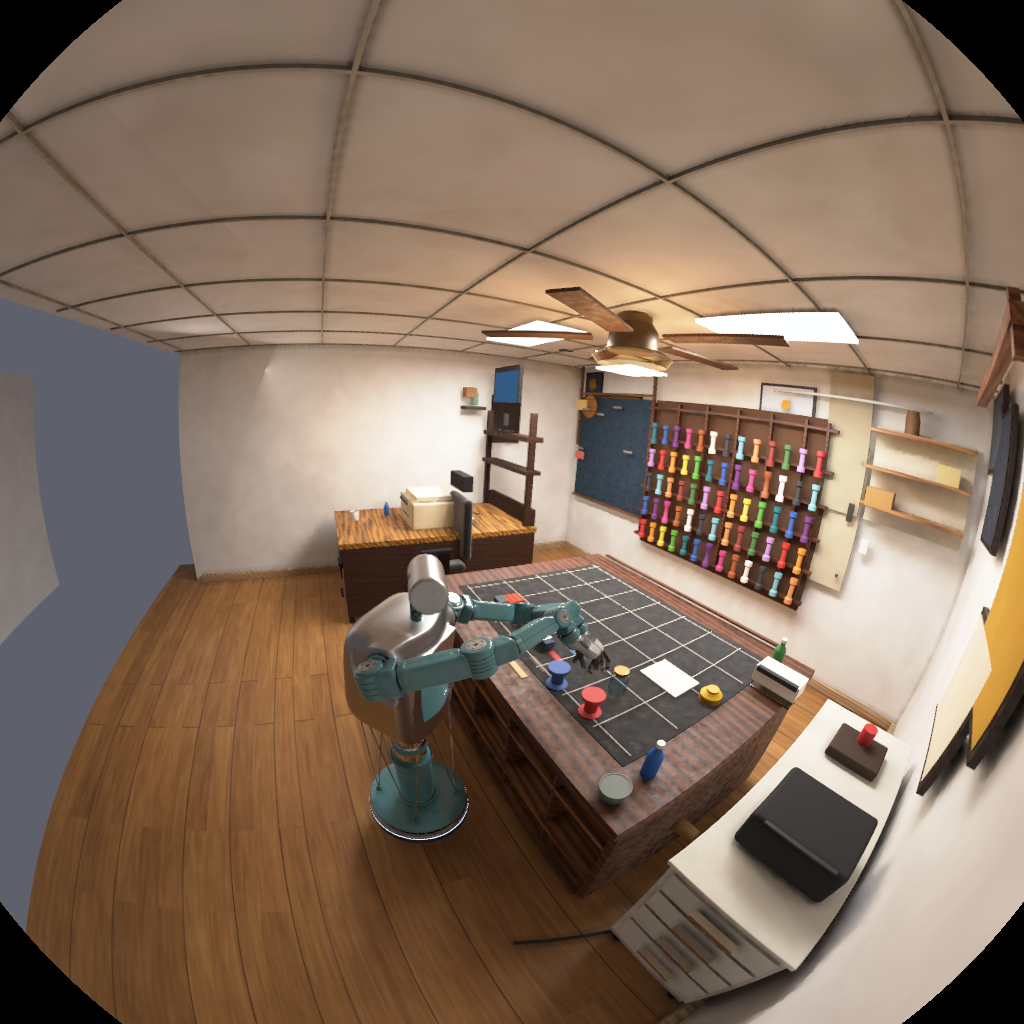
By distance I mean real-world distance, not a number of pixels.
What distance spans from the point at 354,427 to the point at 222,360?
5.633ft

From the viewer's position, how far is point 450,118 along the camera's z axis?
1.768 ft

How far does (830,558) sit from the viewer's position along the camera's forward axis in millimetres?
2310

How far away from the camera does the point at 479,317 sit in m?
2.604

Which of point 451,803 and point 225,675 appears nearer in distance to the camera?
point 451,803

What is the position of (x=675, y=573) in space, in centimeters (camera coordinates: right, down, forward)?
(176.1, 66.2, 389.3)

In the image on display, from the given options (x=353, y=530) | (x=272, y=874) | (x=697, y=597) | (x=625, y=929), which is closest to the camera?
(x=625, y=929)

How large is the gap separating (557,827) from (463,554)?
2463mm

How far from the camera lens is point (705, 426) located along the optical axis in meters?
3.276

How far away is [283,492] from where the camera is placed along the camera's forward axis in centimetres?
375.4

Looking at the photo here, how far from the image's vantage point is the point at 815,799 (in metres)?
0.642

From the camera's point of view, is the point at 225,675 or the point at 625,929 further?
the point at 225,675

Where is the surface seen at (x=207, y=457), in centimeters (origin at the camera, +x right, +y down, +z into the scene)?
(-326.2, -58.4, 323.6)

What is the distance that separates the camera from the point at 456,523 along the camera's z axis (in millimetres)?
3569

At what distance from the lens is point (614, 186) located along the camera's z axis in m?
0.796

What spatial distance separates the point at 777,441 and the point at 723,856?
3.034 m

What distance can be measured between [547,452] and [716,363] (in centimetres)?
298.9

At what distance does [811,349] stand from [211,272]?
351.3 cm

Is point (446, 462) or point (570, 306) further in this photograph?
point (446, 462)

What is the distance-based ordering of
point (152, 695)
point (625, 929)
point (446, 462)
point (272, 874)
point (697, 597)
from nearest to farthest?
point (625, 929) < point (272, 874) < point (152, 695) < point (697, 597) < point (446, 462)

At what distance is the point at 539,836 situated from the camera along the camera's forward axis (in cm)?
140.0

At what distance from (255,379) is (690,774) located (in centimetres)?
461.0

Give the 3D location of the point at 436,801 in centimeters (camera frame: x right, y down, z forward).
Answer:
(-33.9, 129.9, 138.2)
